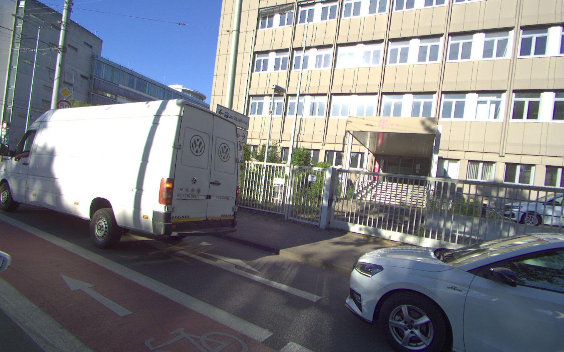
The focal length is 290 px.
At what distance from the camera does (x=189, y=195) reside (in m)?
4.79

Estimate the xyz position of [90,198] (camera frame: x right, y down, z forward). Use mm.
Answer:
(-3473, 257, 5225)

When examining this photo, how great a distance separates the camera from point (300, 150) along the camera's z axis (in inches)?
1011

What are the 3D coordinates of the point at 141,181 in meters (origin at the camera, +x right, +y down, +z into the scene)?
(-2.26, -0.03, 4.61)

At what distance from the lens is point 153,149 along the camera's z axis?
4.61 meters

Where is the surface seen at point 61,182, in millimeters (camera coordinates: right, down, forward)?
(-4398, -35, 5742)

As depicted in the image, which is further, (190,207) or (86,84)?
(86,84)

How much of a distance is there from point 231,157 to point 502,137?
78.6 feet

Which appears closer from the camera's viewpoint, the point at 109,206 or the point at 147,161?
the point at 147,161

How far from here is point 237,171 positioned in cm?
588

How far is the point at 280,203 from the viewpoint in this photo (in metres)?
11.0

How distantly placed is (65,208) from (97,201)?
0.87 metres

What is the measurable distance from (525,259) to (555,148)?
2467 cm

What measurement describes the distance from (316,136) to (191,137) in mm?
24161

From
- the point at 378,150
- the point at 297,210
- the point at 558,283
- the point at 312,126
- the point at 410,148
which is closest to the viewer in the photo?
the point at 558,283

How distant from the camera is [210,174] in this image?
5204mm

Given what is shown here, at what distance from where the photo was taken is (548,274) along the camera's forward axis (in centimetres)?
354

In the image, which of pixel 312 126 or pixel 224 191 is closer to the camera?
pixel 224 191

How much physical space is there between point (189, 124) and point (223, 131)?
86 centimetres

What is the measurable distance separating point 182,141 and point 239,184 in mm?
1642

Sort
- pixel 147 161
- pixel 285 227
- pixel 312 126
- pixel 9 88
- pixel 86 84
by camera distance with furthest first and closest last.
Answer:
pixel 86 84 → pixel 9 88 → pixel 312 126 → pixel 285 227 → pixel 147 161

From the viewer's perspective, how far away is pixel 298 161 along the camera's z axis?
83.3 ft

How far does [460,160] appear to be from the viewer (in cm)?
2311
